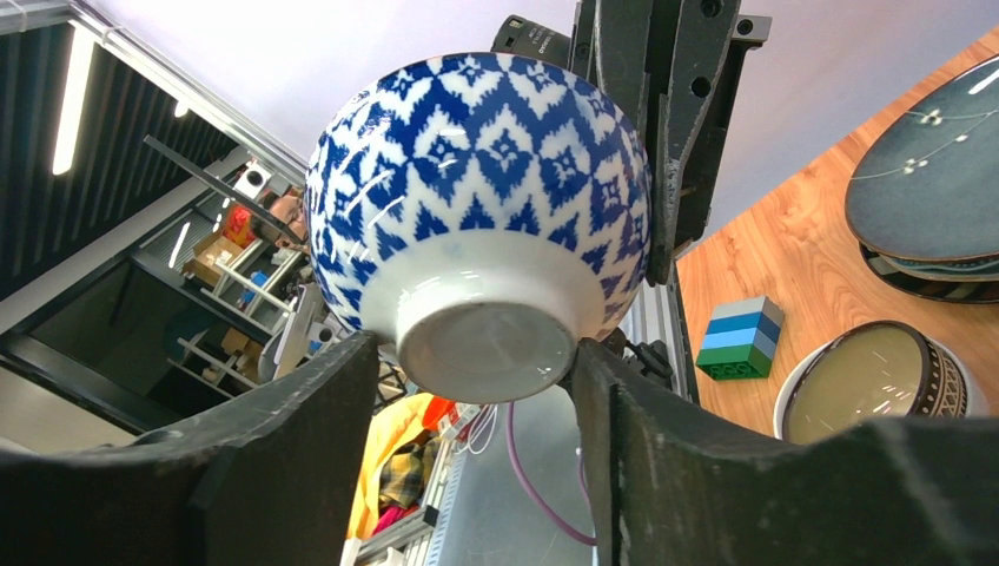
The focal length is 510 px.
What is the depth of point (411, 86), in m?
0.126
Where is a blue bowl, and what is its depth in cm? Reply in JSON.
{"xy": [471, 177], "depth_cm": 11.9}
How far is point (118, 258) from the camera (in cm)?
391.4
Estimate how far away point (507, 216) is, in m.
0.122
